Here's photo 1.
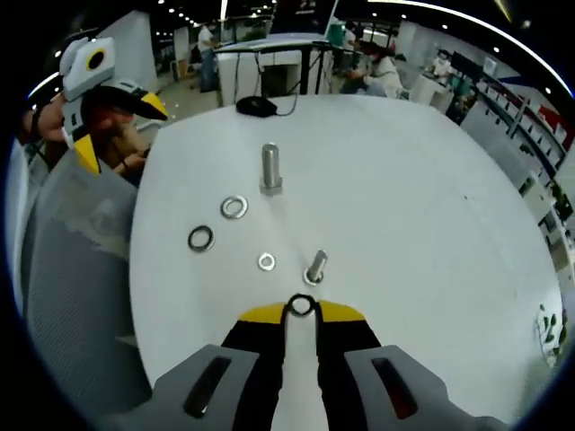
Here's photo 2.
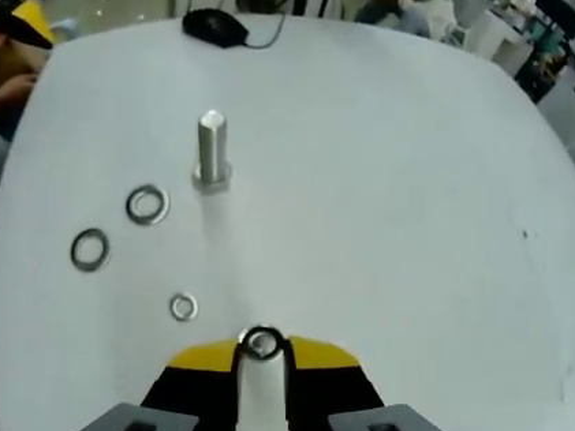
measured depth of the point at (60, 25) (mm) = 550
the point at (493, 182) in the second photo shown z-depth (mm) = 326
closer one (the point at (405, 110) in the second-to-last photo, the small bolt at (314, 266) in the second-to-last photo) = small bolt at (314, 266) in the second-to-last photo
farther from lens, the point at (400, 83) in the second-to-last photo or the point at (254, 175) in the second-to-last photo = point at (400, 83) in the second-to-last photo
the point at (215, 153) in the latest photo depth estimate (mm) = 194
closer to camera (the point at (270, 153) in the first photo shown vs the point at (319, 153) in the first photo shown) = point at (270, 153) in the first photo shown
